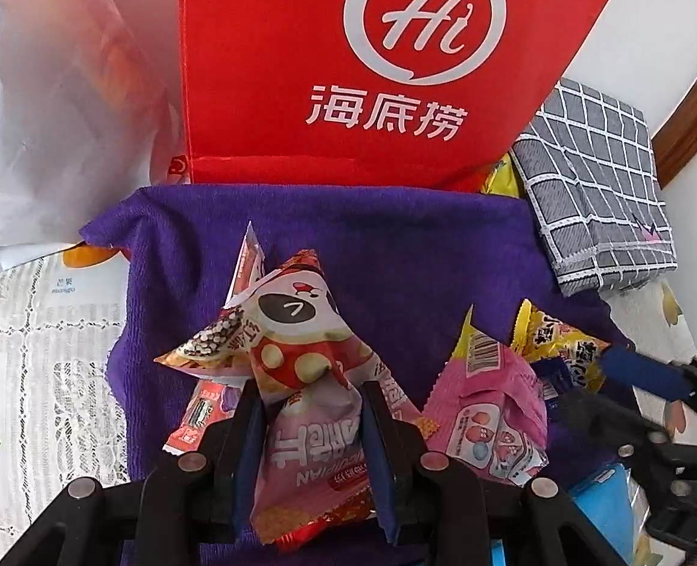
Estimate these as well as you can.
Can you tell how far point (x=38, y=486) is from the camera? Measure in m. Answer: 0.12 m
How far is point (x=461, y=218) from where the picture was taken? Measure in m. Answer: 0.27 m
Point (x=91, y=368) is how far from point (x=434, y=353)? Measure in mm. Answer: 204 mm
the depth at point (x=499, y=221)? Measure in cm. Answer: 28 cm
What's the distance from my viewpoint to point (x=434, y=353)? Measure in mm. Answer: 225 mm
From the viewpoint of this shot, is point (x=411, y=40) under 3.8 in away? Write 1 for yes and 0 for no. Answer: 0
